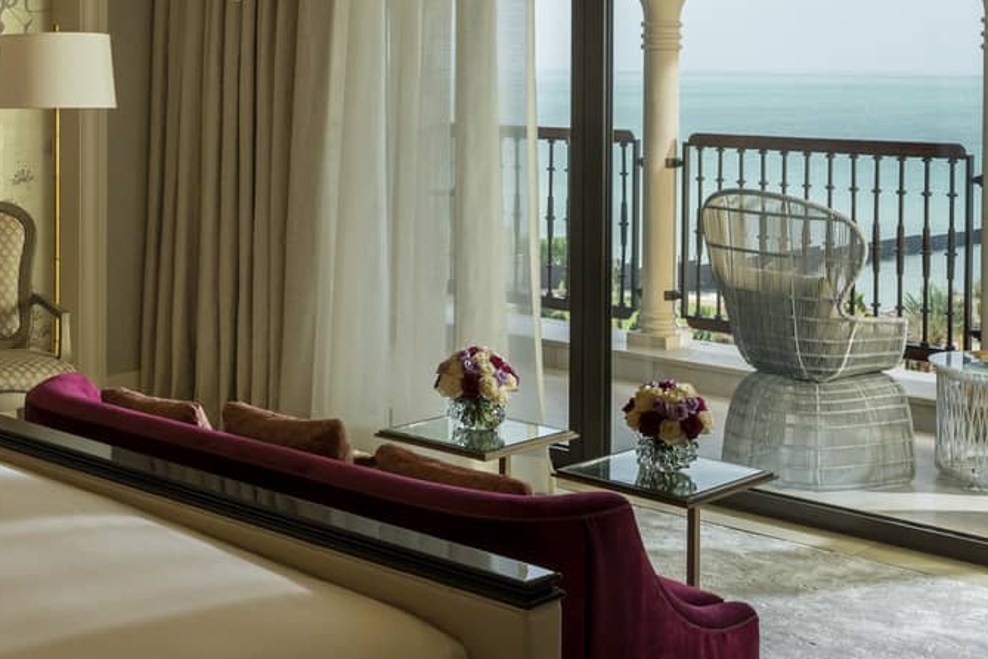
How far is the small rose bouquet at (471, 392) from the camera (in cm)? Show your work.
Endpoints: (433, 385), (519, 385)
Real size ≈ 22.8 cm
Size in pixels = 519 − 433 = 86 px
Focal length ≈ 1590 px
Distance = focal length × real size ÷ size in pixels = 1590 × 22.8 ÷ 86 = 421.5 cm
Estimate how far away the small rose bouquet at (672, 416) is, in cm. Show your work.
Endpoints: (622, 412), (710, 412)
Real size ≈ 20.5 cm
Size in pixels = 710 − 622 = 88 px
Distance = focal length × real size ÷ size in pixels = 1590 × 20.5 ÷ 88 = 370.4 cm
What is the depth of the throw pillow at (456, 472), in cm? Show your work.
Endpoints: (372, 453), (531, 489)
Real size ≈ 28.4 cm
Size in pixels = √((531 − 372)² + (489 − 453)²) = 163 px
Distance = focal length × real size ÷ size in pixels = 1590 × 28.4 ÷ 163 = 277.0 cm
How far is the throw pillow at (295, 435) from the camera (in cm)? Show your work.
Endpoints: (220, 414), (351, 444)
Real size ≈ 25.0 cm
Size in pixels = √((351 − 220)² + (444 − 414)²) = 134 px
Distance = focal length × real size ÷ size in pixels = 1590 × 25.0 ÷ 134 = 296.6 cm
